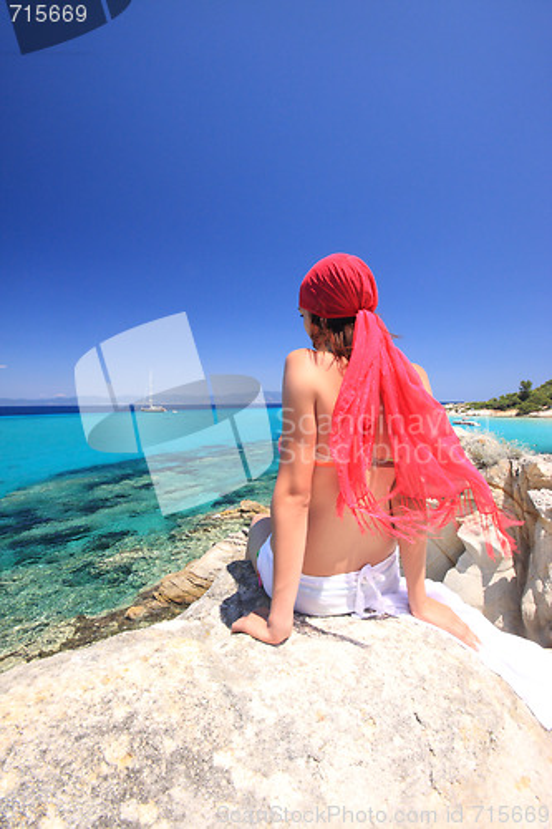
[INFO] the woman real width: 47.6 cm
[INFO] lens-to-woman distance: 89.2 cm
